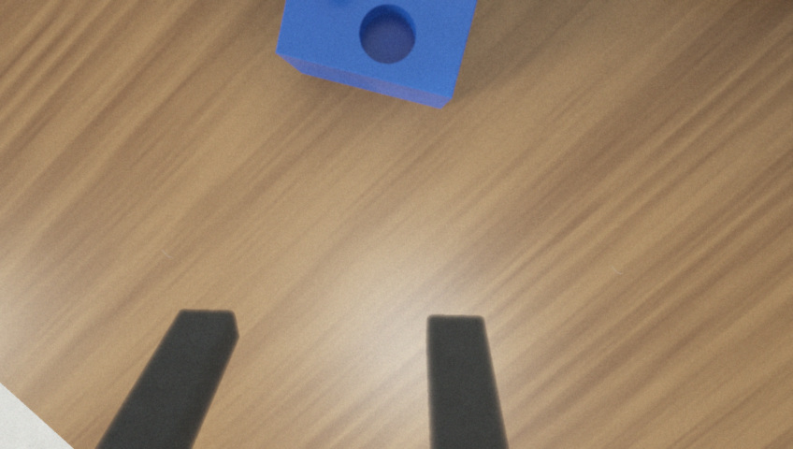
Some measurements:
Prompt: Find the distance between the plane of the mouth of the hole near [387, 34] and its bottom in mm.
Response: 14

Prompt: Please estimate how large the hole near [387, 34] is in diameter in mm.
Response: 22

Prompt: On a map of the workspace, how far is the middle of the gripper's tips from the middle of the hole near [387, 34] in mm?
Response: 76

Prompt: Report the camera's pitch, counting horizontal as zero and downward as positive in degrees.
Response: 81

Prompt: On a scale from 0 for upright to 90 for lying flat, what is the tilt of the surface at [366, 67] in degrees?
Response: 90

